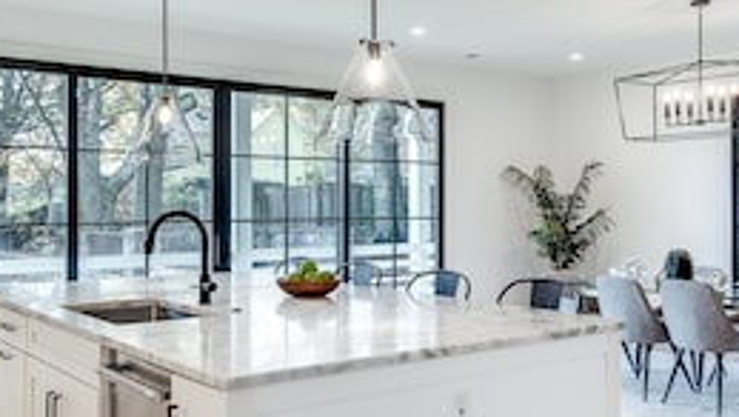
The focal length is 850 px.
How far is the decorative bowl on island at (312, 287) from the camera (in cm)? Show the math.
Opposite edges: (278, 287), (339, 285)
Real span: about 26.1 cm
Span in the image = sqrt((339 - 278)^2 + (287 - 285)^2) = 61 px
Depth = focal length * real span / span in the image = 850 * 26.1 / 61 = 363.7 cm
